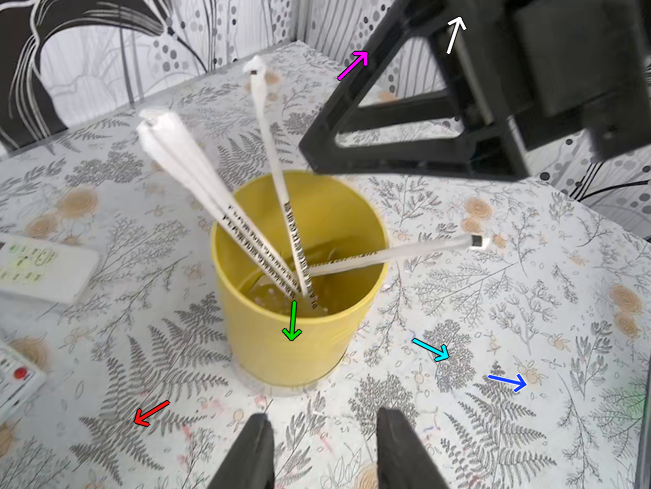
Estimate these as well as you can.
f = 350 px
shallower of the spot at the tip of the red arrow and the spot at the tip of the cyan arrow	The spot at the tip of the red arrow.
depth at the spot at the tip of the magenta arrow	11.5 centimeters.
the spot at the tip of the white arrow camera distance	9.1 centimeters.
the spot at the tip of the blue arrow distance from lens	36.7 centimeters.
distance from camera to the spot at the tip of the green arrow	21.2 centimeters.
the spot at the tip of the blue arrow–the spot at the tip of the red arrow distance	36.0 centimeters.
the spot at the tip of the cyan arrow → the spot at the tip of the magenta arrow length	32.2 centimeters.
